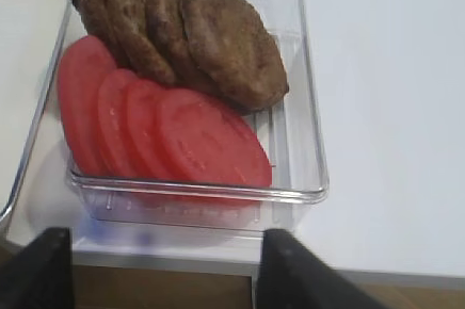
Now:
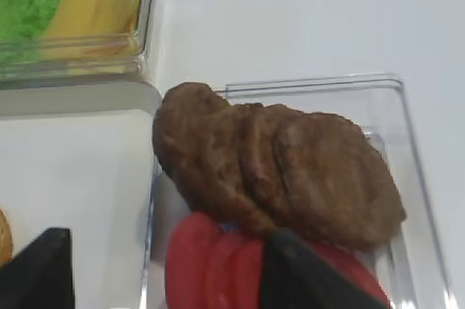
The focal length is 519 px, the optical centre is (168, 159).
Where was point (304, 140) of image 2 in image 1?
[208, 0]
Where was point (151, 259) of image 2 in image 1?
[46, 108]
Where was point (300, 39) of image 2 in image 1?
out of view
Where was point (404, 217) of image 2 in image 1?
[287, 91]
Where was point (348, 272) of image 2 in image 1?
[233, 126]
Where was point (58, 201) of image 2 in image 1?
out of view
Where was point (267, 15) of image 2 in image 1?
out of view
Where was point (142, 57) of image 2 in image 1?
out of view
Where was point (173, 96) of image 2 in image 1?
out of view
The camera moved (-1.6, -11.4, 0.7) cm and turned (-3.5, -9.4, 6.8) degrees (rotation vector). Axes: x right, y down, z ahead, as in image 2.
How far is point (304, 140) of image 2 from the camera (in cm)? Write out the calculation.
Same point in image 1: (208, 0)
Lens distortion: small
Corrected for the turn = (208, 0) rotated by (3.5, 9.4, -6.8) degrees = (275, -49)
Shift in y = -49 - 140 = -189 px
Pixels from centre = -49 - 159 = -208 px
Depth = (focal length * move down - pixels from centre * move ahead) / shift = (519 * (-11.4) - (-208) * 0.7) / (-189) = (-5916.6 - (-145.6)) / (-189) = -5771 / (-189) = 30.5 cm
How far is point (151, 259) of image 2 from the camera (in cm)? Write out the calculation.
Same point in image 1: (46, 108)
Lens distortion: small
Corrected for the turn = (46, 108) rotated by (3.5, 9.4, -6.8) degrees = (126, 87)
Shift in y = 87 - 259 = -172 px
Pixels from centre = 87 - 159 = -72 px
Depth = (focal length * move down - pixels from centre * move ahead) / shift = (519 * (-11.4) - (-72) * 0.7) / (-172) = (-5916.6 - (-50.4)) / (-172) = -5866.2 / (-172) = 34.1 cm
